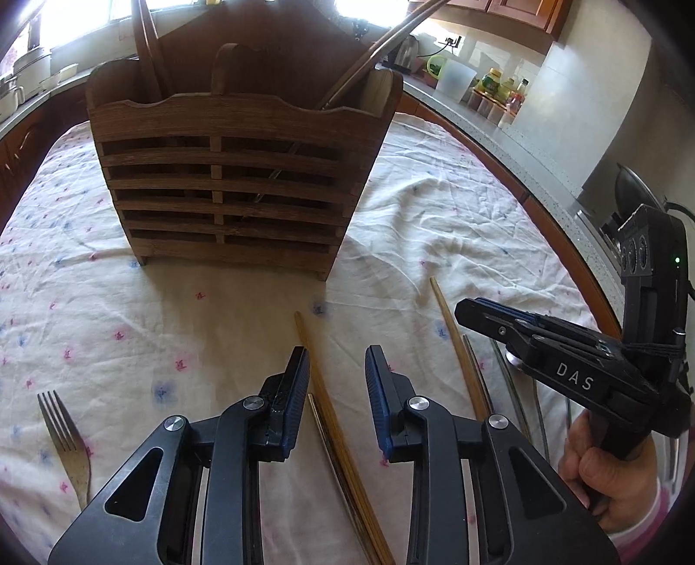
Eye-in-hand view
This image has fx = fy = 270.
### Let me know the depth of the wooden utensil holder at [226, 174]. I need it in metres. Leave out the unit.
0.115

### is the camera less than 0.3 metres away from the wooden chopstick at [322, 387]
Yes.

